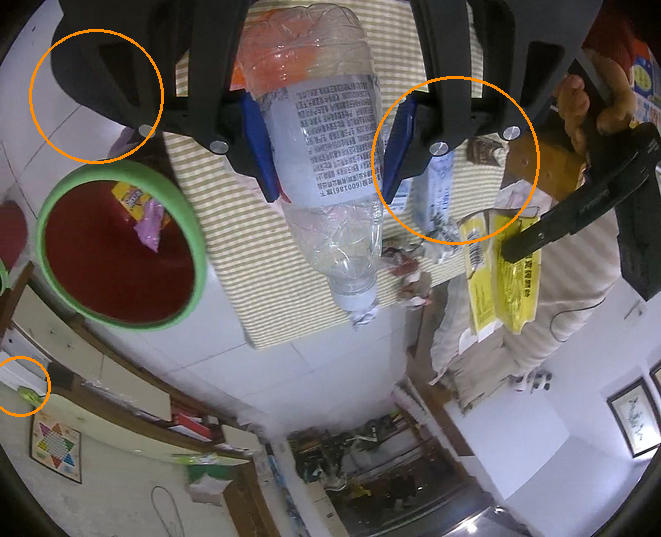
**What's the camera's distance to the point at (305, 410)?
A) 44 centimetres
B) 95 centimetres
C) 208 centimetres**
C

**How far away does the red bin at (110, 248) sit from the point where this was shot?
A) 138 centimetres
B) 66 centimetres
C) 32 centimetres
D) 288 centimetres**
C

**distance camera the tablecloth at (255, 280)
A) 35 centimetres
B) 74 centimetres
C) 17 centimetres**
A

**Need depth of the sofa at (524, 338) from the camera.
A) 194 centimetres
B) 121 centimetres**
B

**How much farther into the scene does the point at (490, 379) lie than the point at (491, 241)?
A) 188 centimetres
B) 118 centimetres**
B

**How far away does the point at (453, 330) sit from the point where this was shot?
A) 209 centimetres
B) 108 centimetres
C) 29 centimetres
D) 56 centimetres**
B

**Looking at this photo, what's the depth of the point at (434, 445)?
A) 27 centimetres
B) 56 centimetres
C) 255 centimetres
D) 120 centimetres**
C

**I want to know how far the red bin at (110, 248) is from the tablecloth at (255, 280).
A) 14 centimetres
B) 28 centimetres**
B

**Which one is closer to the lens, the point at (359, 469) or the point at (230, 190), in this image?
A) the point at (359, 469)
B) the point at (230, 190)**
B

